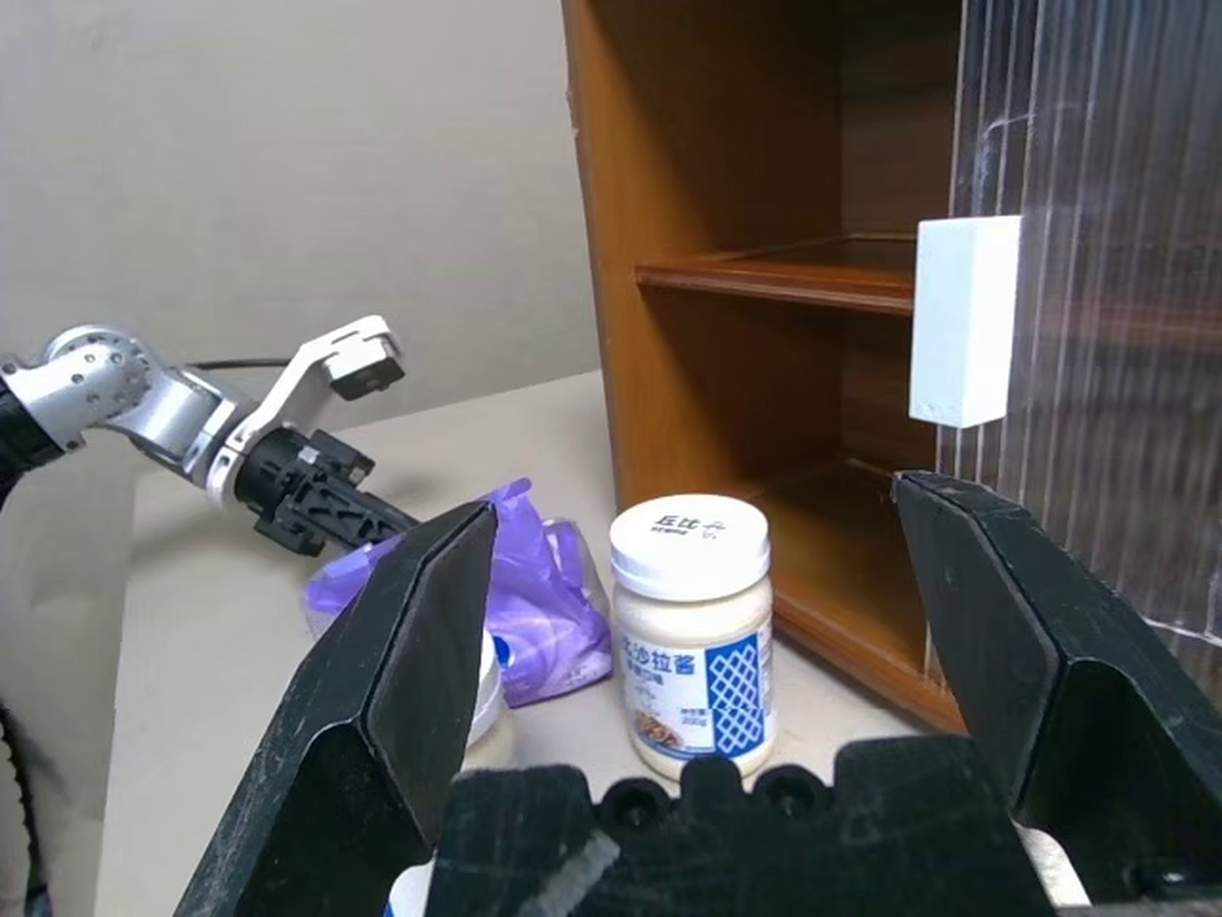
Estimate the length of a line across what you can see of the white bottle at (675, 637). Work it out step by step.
True span: about 5.3 cm
Edges: (616, 639), (770, 634)
Apparent span = sqrt((770 - 616)^2 + (639 - 634)^2) = 154 px
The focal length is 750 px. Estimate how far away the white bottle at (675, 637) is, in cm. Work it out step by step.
Depth = focal length * true span / apparent span = 750 * 5.3 / 154 = 25.8 cm
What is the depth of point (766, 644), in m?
0.26
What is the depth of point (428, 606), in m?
0.08
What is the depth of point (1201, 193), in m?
0.18
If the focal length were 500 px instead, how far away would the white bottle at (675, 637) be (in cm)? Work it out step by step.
Depth = focal length * true span / apparent span = 500 * 5.3 / 154 = 17.2 cm
